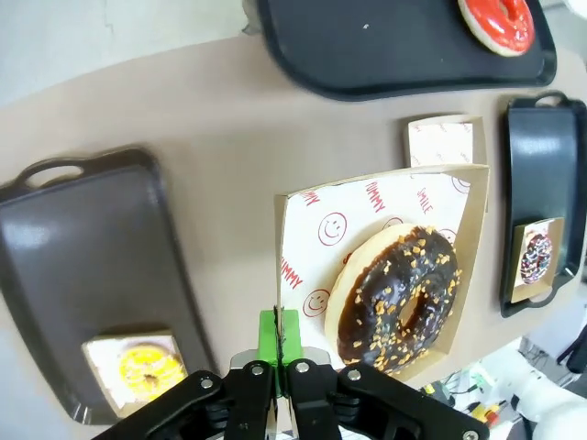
* **estimated depth of the chocolate donut at (400, 298) (inches):** 5.9
* **estimated depth of point (239, 20) (inches):** 13.3
* **more distant of point (408, 160) / point (76, 148):** point (408, 160)
* **point (327, 265) or point (69, 351) in front:** point (327, 265)
* **sensor-to-point (428, 250) distance (inches):** 6.1
* **range to point (83, 228) (inches):** 14.0
* **Euclidean distance point (428, 250) to the chocolate donut at (400, 298) (inches):** 1.1
* **spatial distance point (76, 148) to point (327, 265) (inches):** 13.6
